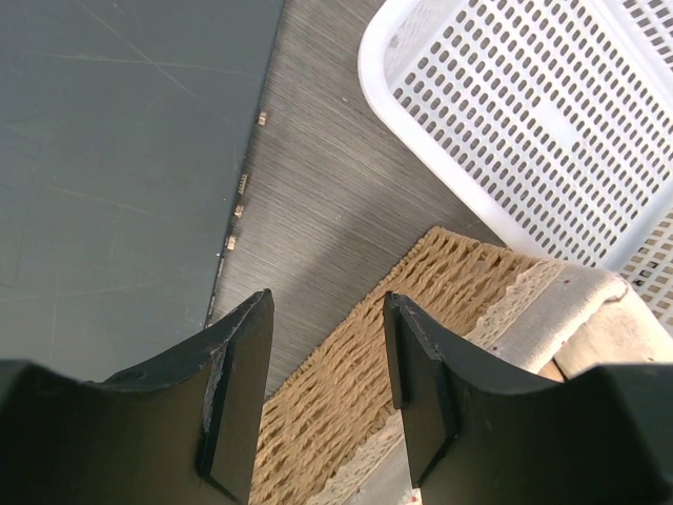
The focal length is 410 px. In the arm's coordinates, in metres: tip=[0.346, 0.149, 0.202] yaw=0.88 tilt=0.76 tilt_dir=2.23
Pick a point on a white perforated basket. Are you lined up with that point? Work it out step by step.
White perforated basket: at (533, 104)
Spot straight below the gripper: (286, 243)
Error right in the image ≈ 0.210 m
Error up in the image ≈ 0.118 m
Image right, in the arm's axes = (cos(yaw), sin(yaw)) = (cos(0.88), sin(0.88)) = (0.637, 0.771)
Image up, in the arm's axes = (-sin(yaw), cos(yaw)) = (-0.771, 0.637)
Move = error right · image right + error up · image up = 0.210 · (0.637, 0.771) + 0.118 · (-0.771, 0.637) = (0.043, 0.237) m
Goal = tip + move = (0.346, 0.149) + (0.043, 0.237) = (0.389, 0.386) m
Length of the move = √(0.043² + 0.237²) = 0.241 m
Lined up (within 0.02 m)? 0.241 ≥ 0.02, so no
